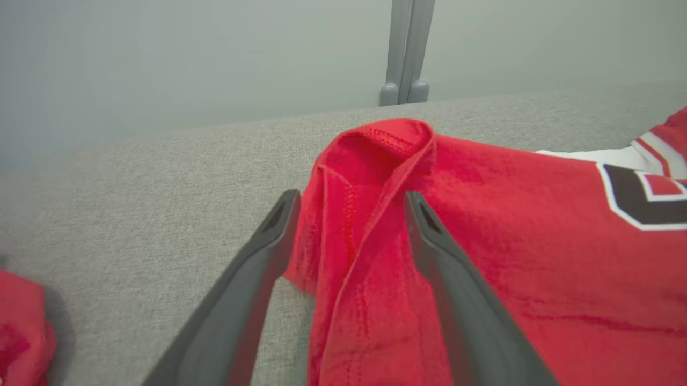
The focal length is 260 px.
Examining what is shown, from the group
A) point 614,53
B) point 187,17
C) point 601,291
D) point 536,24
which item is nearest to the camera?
point 601,291

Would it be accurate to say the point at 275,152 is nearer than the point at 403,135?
No

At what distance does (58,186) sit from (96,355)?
0.172 m

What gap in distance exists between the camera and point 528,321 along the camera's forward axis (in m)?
0.119

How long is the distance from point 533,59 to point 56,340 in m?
0.760

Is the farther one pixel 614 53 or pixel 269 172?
pixel 614 53

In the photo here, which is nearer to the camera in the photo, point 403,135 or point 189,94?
point 403,135

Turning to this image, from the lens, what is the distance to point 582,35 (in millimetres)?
503

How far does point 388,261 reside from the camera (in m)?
0.119

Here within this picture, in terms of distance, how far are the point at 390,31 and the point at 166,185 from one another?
44.4 centimetres

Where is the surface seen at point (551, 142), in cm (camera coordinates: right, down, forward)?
(17.7, -3.6, 21.7)

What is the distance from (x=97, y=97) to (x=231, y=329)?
652 millimetres

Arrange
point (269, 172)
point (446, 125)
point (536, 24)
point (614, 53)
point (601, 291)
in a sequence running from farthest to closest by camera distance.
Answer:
point (614, 53) → point (536, 24) → point (446, 125) → point (269, 172) → point (601, 291)

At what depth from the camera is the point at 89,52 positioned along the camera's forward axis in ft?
1.401

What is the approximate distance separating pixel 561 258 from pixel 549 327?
0.114 ft

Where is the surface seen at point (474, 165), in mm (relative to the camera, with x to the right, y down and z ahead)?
(66, -10, 131)

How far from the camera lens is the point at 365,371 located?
0.356 ft

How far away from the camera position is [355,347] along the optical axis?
10.7cm

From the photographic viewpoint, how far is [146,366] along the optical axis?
0.120 meters

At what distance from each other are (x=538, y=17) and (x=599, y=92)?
28.2cm

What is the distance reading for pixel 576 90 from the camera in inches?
11.60

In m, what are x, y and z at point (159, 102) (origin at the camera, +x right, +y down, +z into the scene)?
(-0.365, -0.164, 0.513)

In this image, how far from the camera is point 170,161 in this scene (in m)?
0.221
